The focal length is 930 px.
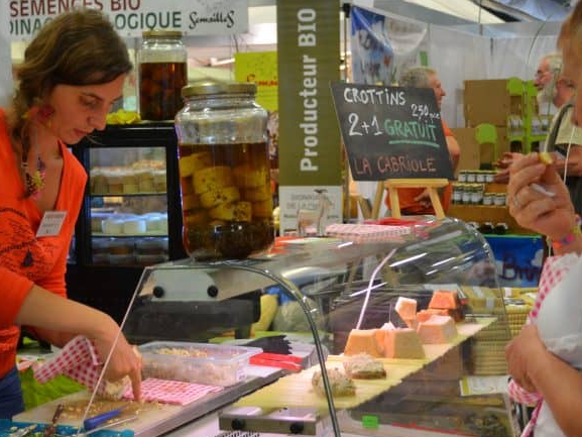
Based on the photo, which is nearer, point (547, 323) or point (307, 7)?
point (547, 323)

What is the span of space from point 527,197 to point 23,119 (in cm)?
139

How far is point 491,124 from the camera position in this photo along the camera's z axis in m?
10.4

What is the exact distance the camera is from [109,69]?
8.31ft

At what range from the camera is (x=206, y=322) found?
222 centimetres

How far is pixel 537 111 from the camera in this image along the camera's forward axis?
35.0 feet

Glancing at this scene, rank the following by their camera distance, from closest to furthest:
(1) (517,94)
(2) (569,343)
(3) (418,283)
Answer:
1. (2) (569,343)
2. (3) (418,283)
3. (1) (517,94)

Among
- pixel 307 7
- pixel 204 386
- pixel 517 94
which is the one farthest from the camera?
pixel 517 94

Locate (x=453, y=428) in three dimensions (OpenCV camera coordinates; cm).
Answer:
(48, 62, 271)

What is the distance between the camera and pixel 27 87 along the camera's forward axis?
2583 mm

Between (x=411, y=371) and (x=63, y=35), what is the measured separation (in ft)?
4.35

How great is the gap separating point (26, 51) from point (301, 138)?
8.59 feet

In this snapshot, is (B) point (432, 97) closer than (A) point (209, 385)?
No

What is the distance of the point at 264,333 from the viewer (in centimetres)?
261

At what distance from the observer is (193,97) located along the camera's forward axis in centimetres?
222

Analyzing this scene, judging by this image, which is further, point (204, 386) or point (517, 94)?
point (517, 94)

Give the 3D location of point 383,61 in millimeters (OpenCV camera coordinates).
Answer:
(657, -1113, 6592)

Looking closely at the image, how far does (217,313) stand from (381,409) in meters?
0.64

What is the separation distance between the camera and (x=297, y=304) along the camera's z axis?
2124mm

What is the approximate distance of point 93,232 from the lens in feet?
19.5

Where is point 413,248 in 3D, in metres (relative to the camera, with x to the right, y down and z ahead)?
(0.39, 0.10, 2.95)

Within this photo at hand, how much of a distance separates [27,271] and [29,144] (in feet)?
1.18

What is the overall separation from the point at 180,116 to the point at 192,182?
191 millimetres
